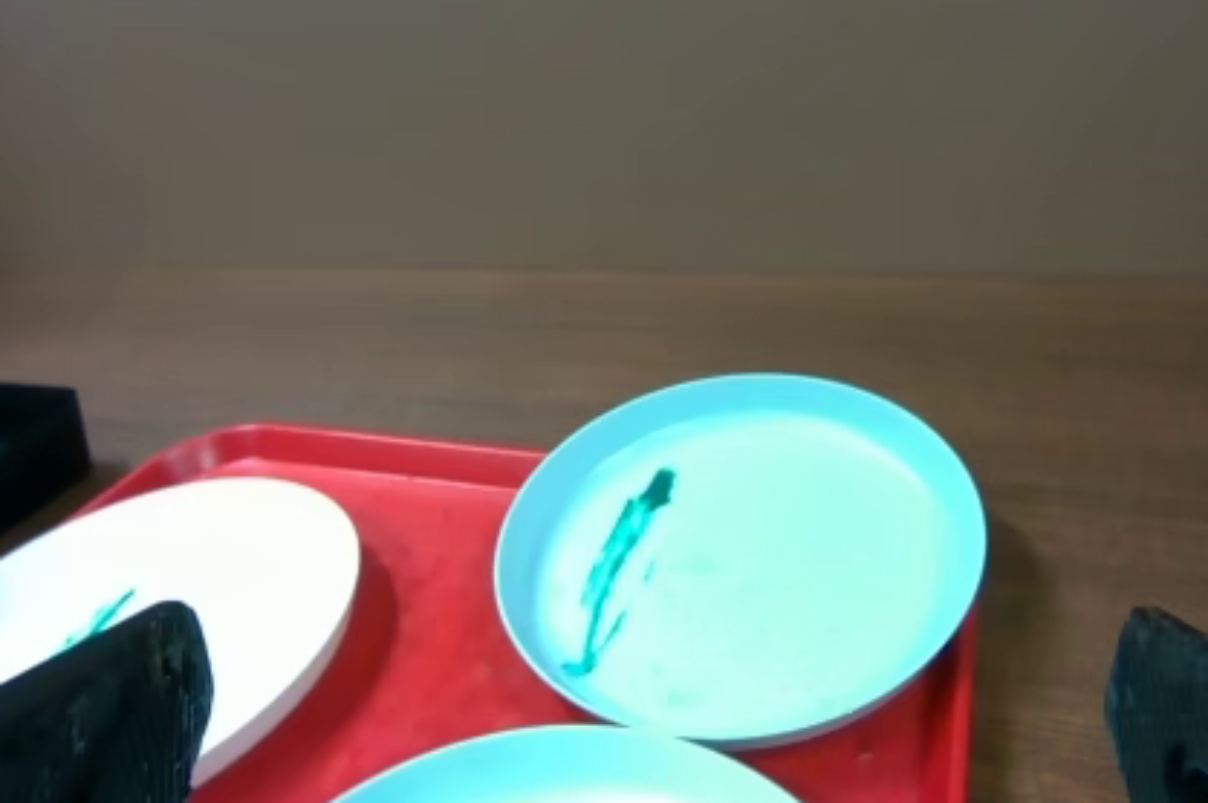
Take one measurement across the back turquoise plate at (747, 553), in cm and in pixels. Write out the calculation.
Physical size ≈ 17.9 cm
Edge pixels: (512, 506), (970, 604)
Size in pixels = √((970 - 512)² + (604 - 506)²) = 468 px
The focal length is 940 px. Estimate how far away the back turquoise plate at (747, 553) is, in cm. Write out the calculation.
Depth = focal length × physical size / size in pixels = 940 × 17.9 / 468 = 36.0 cm
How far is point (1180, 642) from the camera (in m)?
0.083
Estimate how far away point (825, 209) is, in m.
0.609
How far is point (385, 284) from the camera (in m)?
0.714
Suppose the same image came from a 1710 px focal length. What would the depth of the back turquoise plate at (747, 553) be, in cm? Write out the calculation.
Depth = focal length × physical size / size in pixels = 1710 × 17.9 / 468 = 65.4 cm
